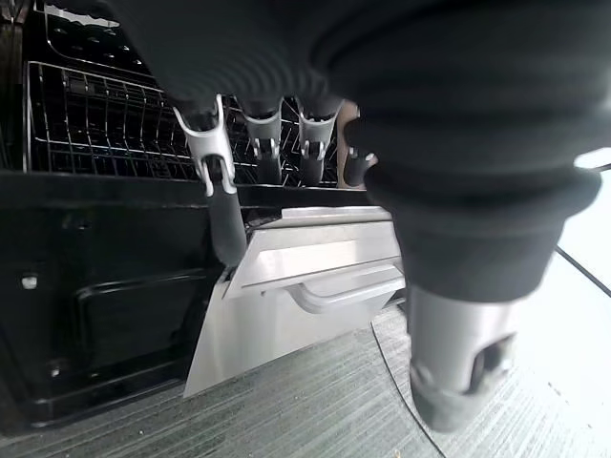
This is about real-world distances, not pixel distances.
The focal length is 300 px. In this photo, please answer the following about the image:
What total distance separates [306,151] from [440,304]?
123mm

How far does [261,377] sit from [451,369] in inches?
26.03

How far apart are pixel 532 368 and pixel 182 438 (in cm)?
117.0

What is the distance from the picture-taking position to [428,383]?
0.260 feet

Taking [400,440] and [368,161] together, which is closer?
[368,161]

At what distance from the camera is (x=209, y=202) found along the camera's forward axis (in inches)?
5.08

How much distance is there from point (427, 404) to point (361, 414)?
718 millimetres

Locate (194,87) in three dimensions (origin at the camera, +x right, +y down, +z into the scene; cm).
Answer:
(-3.0, -4.1, 7.7)

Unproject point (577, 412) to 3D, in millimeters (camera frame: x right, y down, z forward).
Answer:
(902, 569, 1003)

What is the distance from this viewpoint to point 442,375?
76mm

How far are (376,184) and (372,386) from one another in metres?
0.807

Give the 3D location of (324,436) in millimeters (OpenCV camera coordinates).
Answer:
(26, 404, 631)

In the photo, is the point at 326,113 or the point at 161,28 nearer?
the point at 161,28

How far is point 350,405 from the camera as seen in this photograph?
2.318ft

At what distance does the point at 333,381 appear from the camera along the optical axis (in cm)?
73.2

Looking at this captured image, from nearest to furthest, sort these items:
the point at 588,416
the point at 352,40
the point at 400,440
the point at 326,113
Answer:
the point at 352,40
the point at 326,113
the point at 400,440
the point at 588,416

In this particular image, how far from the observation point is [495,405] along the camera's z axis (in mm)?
890

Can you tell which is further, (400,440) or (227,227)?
(400,440)

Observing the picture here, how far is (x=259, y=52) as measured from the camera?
0.064m

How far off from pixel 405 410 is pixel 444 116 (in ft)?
2.813

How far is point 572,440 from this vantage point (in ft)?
2.985

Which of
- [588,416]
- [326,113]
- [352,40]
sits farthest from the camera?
[588,416]

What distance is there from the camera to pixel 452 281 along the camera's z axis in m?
0.064
